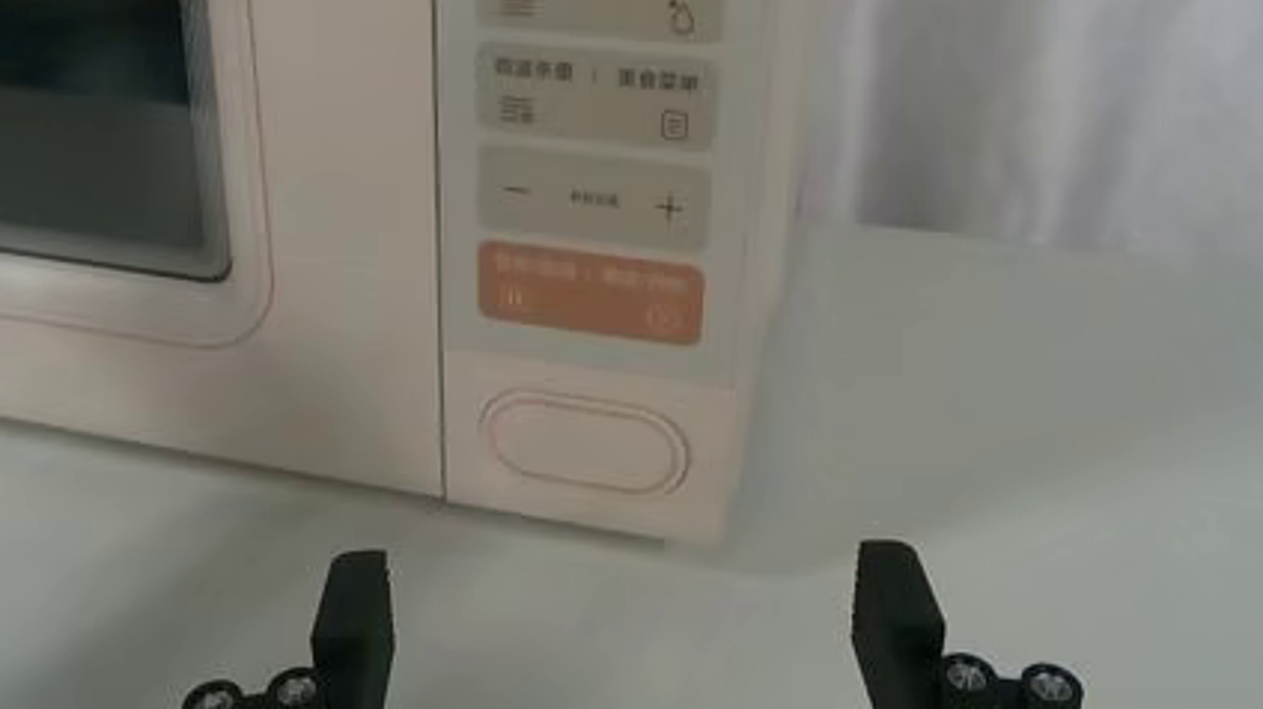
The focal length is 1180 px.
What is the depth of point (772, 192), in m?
0.301
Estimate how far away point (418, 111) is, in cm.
29.2
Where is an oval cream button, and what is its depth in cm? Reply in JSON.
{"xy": [582, 445], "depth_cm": 31.9}
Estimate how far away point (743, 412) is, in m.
0.311
